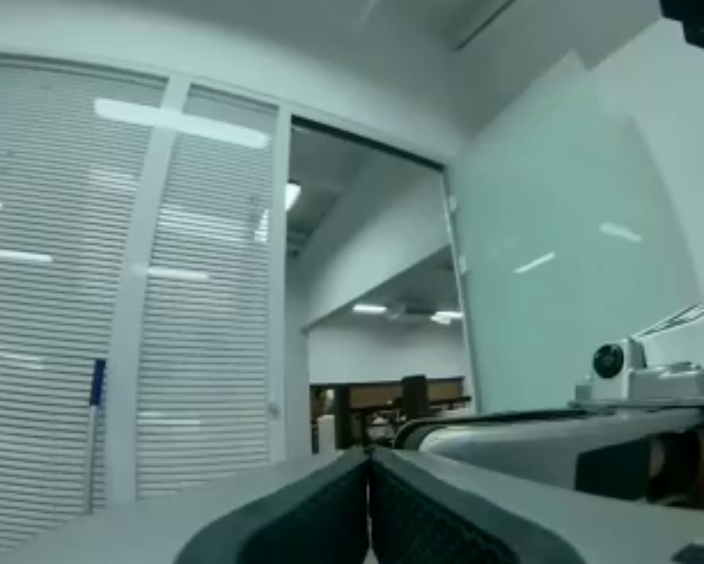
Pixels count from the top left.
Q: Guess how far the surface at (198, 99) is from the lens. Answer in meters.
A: The distance from the camera to the surface at (198, 99) is 1.253 meters.
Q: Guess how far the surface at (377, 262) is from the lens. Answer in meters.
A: The distance from the camera to the surface at (377, 262) is 3.218 meters.
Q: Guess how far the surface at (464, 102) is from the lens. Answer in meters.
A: The distance from the camera to the surface at (464, 102) is 2.131 meters.
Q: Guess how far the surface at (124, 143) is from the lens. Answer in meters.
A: The distance from the camera to the surface at (124, 143) is 1.068 meters.
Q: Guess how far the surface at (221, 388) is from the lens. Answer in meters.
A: The distance from the camera to the surface at (221, 388) is 1.009 meters.
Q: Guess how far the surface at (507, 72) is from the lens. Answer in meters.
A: The distance from the camera to the surface at (507, 72) is 2.012 meters.
